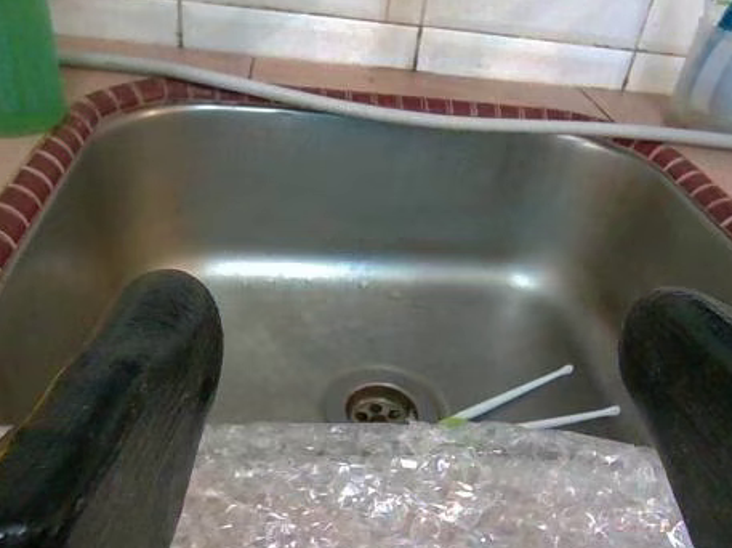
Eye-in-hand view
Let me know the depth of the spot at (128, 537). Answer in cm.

6.9

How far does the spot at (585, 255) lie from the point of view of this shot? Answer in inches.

20.3

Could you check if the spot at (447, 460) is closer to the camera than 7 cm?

nope

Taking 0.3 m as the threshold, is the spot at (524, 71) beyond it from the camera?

yep

